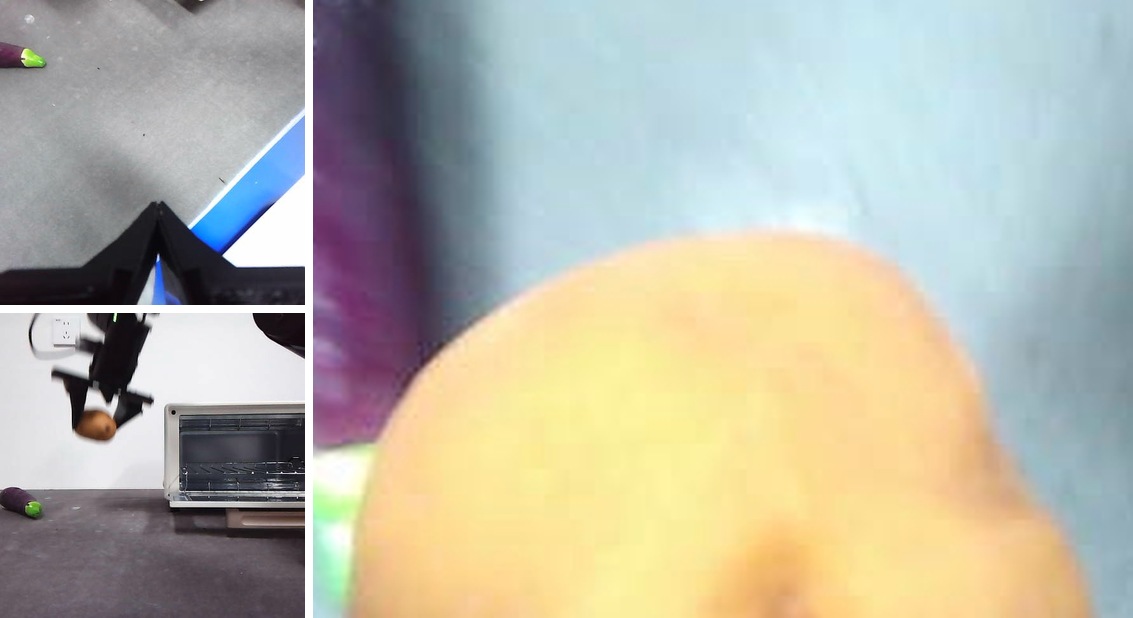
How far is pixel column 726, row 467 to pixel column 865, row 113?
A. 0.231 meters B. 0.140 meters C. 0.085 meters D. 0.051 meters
A
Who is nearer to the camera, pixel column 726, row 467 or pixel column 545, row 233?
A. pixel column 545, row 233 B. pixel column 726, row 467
B
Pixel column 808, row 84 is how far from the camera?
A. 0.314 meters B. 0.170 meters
A
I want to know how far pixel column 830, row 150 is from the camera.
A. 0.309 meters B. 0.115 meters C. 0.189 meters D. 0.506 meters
A
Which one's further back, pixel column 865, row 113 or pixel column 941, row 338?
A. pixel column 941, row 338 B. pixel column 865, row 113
B
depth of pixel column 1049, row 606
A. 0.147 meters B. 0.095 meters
B
